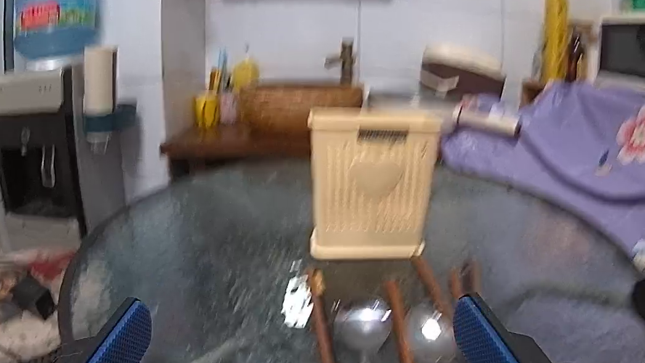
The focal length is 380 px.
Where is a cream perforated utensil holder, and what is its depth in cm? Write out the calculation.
Location: (373, 162)
Edge pixels: (312, 184), (431, 184)
Apparent size = 431 - 312 = 119 px
Physical size ≈ 13.2 cm
Distance = focal length × physical size / apparent size = 380 × 13.2 / 119 = 42.2 cm
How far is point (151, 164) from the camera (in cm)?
111.4
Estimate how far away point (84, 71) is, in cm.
81.4
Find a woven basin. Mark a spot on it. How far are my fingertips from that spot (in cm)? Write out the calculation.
Where the fingertips would meet: at (302, 287), depth ≈ 13.1 cm
Woven basin: at (274, 106), depth ≈ 102.2 cm
Ahead = object depth - fingertip depth = 102.2 - 13.1 = 89.1 cm
Right of the fingertips ≈ -7.9 cm
Down from the fingertips ≈ -26.0 cm
Distance = √(ahead² + right² + down²) = √(89.1² + (-7.9)² + (-26.0)²) = 93.2 cm
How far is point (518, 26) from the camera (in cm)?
126.5
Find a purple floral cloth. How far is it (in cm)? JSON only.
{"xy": [582, 140], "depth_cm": 86.2}
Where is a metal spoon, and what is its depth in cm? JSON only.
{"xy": [363, 326], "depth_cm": 28.9}
